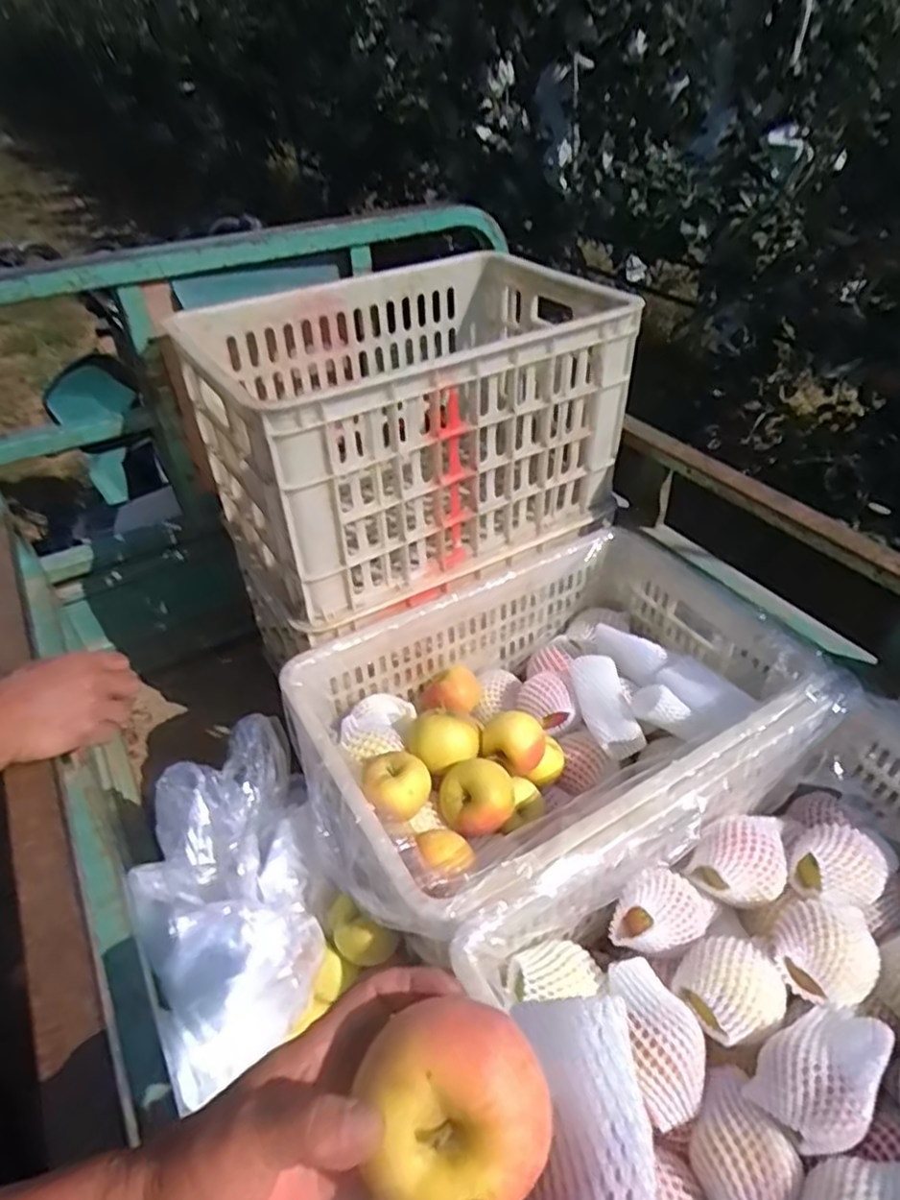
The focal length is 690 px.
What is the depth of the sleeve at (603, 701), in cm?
84.4
